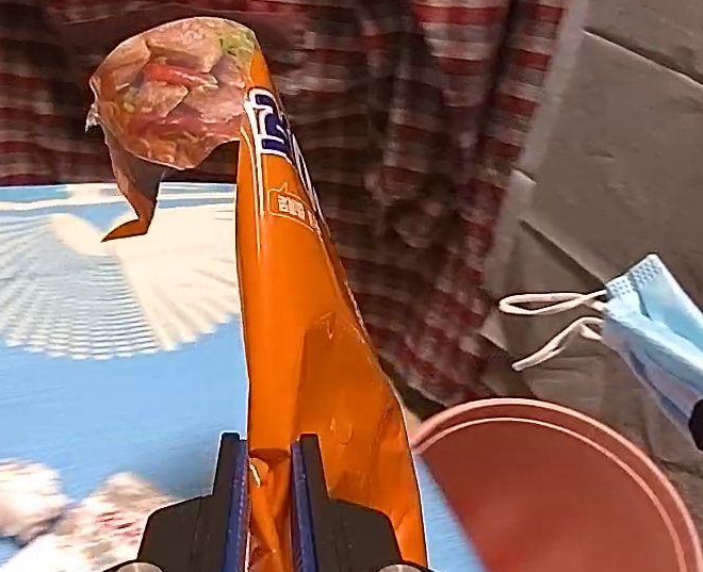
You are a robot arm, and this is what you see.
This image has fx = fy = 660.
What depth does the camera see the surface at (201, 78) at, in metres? About 0.149 metres.
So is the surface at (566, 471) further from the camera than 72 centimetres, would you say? No.
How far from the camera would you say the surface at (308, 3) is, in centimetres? About 63.8 centimetres.
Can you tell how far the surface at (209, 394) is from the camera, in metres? About 0.371 metres.
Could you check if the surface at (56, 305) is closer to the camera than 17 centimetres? No.
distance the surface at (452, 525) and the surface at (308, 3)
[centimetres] About 53.1 centimetres.
